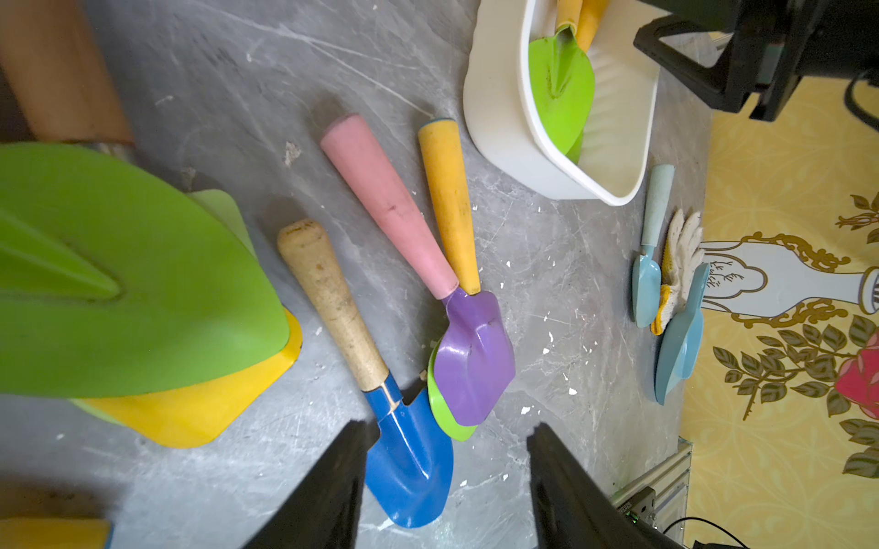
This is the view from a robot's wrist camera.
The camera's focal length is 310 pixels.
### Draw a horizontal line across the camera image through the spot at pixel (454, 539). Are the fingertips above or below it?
above

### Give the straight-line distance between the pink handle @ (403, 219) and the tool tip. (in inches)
3.9 inches

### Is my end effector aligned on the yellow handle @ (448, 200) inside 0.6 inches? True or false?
false

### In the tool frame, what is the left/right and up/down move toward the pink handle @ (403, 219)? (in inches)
0.7 inches to the left and 1.4 inches up

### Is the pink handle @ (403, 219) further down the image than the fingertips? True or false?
false

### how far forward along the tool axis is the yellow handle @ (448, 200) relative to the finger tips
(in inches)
4.7 inches

